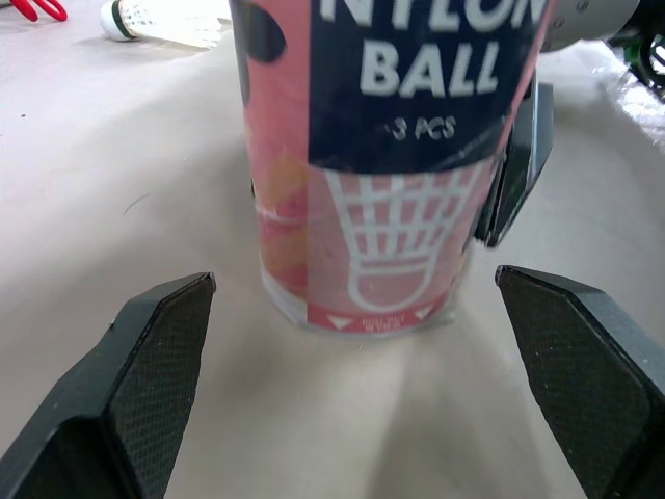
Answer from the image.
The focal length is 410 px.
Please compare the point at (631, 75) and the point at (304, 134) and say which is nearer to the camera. the point at (304, 134)
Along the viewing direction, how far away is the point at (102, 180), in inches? 7.0 inches
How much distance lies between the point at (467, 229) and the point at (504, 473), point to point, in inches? 2.3 inches
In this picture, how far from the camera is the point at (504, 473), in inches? 3.8 inches
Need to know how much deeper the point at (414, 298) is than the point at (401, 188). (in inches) 1.0 inches
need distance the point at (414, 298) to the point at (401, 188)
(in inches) 1.5 inches
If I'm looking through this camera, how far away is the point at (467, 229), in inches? 4.1 inches
